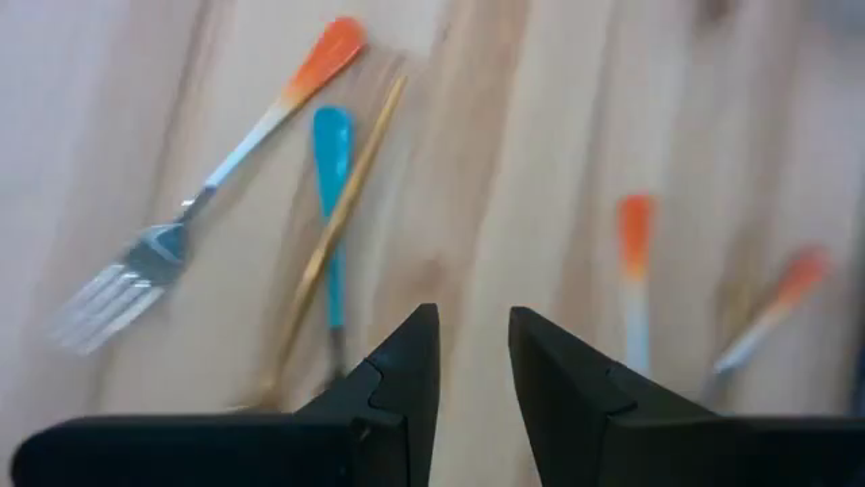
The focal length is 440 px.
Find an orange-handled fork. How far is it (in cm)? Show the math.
Position in the image: (127, 286)
Edges: (69, 347), (364, 33)
Apparent size = sqrt((364 - 69)**2 + (347 - 33)**2) = 431 px
Real size ~ 18.1 cm
Distance from the camera = focal length * real size / apparent size = 440 * 18.1 / 431 = 18.5 cm
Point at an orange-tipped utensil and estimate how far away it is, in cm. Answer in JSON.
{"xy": [808, 264], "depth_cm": 24.6}
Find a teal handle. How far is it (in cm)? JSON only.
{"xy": [331, 121], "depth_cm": 19.4}
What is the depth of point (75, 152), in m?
0.176
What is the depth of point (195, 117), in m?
0.185
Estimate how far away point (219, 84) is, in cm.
18.7
